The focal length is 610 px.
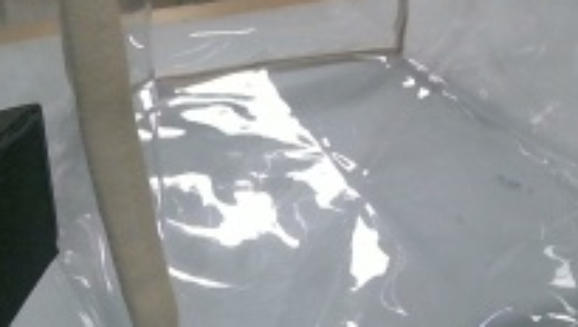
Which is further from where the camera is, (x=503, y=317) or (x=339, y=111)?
(x=339, y=111)

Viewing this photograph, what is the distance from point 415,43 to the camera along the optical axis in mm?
426

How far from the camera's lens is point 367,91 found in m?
0.35

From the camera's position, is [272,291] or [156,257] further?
[272,291]

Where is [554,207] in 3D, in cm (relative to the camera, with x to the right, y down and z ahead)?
(11.1, 1.8, 26.0)

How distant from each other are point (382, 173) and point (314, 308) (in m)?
0.09

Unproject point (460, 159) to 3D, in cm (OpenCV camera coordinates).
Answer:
(8.1, -0.2, 29.2)

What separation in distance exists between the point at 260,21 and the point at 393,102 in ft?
0.53

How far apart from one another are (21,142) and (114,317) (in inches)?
5.45

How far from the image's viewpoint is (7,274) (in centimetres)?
8.0

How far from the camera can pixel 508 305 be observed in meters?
0.22

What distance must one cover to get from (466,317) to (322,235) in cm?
6.1

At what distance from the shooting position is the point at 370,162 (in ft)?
0.95

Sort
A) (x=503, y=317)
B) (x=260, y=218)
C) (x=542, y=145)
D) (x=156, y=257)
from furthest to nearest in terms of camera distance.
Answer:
1. (x=542, y=145)
2. (x=260, y=218)
3. (x=503, y=317)
4. (x=156, y=257)

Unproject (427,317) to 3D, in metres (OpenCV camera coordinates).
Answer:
(0.047, 0.052, 0.212)

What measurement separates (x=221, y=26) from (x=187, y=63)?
68mm

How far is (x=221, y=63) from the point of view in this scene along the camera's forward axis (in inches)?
15.45

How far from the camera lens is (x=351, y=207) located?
259 mm

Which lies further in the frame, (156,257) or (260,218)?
(260,218)

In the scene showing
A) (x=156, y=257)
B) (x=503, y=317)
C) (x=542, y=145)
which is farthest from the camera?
(x=542, y=145)

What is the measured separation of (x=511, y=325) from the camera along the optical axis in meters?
0.21

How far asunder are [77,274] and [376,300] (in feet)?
0.35

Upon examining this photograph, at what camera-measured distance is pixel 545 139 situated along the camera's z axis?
31.0cm
